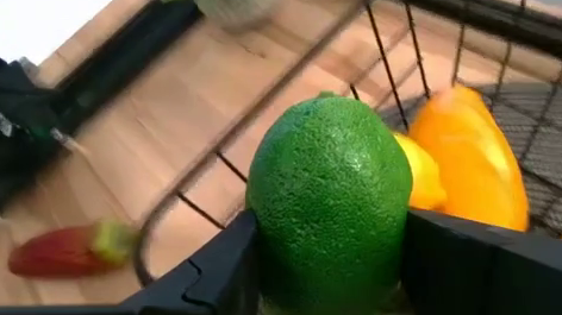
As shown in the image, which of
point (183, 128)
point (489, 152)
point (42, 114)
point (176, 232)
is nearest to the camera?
point (489, 152)

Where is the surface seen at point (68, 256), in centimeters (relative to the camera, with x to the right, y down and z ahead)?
(-17.1, 8.0, 31.3)

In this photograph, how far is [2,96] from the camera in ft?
1.395

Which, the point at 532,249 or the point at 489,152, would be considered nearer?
the point at 532,249

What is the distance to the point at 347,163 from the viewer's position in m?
0.091

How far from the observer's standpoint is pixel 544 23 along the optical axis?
28.2cm

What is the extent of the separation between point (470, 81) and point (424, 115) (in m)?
0.083

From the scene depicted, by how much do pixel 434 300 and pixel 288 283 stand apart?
1.32 inches

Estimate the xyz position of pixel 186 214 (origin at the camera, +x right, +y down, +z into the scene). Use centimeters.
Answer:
(-7.9, 4.8, 32.5)

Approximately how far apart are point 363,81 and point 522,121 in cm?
12.4

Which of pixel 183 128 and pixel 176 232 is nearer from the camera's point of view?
pixel 176 232

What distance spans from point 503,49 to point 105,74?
0.398 metres

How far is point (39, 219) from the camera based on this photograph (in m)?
0.383

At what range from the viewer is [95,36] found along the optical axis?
51.6 centimetres

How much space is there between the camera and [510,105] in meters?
0.269

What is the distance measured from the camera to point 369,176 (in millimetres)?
92

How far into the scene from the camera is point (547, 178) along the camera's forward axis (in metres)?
0.238

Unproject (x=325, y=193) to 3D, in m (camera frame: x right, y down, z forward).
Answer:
(0.011, 0.008, 0.090)

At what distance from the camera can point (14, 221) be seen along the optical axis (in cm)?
39.3

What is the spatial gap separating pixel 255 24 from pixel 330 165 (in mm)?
356

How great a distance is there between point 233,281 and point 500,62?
29.9 cm

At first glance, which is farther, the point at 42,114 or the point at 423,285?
the point at 42,114

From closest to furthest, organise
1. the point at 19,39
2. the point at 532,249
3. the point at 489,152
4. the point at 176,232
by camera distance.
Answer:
the point at 532,249 → the point at 489,152 → the point at 176,232 → the point at 19,39
